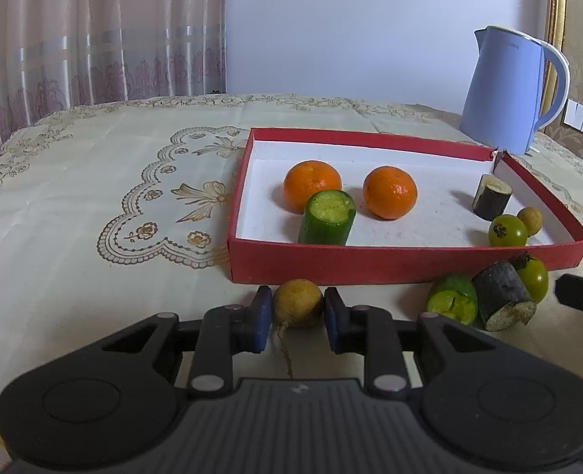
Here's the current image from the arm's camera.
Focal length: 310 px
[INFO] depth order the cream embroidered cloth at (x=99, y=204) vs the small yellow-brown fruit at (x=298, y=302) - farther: cream embroidered cloth
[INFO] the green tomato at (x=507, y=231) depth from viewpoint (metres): 0.201
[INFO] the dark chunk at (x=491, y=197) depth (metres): 0.248
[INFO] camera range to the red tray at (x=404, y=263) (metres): 0.176
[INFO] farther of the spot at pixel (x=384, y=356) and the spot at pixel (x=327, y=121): spot at pixel (x=327, y=121)
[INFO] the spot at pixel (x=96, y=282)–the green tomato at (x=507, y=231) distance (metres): 0.300
